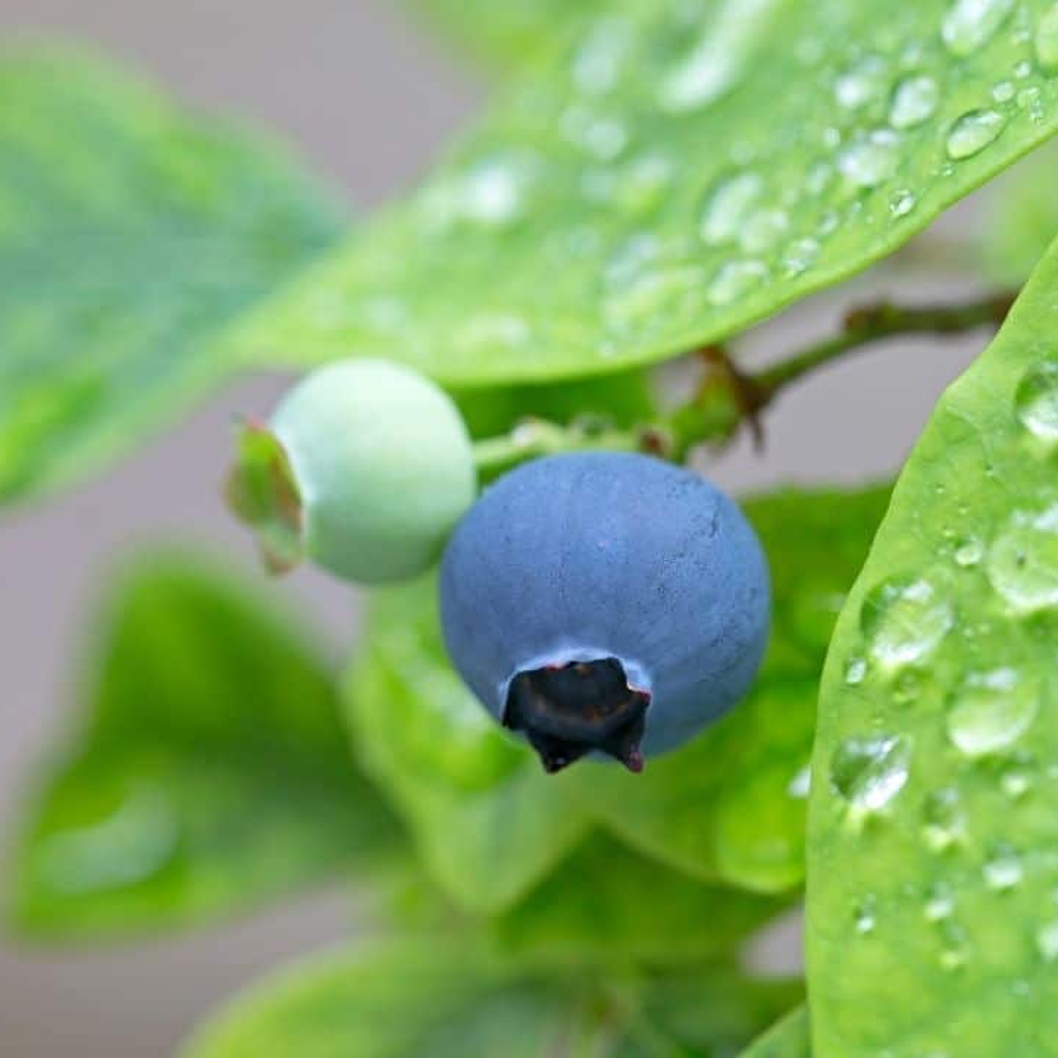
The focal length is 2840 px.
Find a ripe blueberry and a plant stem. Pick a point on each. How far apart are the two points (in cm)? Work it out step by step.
Ripe blueberry: pixel (603, 603), depth ≈ 11.5 cm
Plant stem: pixel (736, 390), depth ≈ 13.1 cm
Offset in the image plane ≈ 1.2 cm
Depth offset = 13.1 − 11.5 = 1.6 cm
Distance = √(offset in the image plane² + depth offset²) = √(1.2² + 1.6²) = 2.0 cm
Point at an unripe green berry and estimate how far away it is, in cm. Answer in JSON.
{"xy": [359, 473], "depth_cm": 12.0}
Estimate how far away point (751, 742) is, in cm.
12.5
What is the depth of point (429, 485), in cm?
12.1
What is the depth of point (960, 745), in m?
0.105
